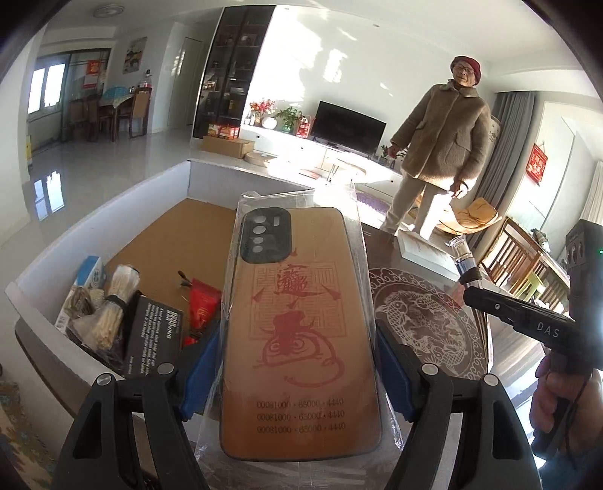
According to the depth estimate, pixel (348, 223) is 14.7 cm from the camera.
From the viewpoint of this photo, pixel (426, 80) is 203.7 cm away.
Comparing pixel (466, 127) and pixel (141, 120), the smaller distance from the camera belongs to pixel (466, 127).
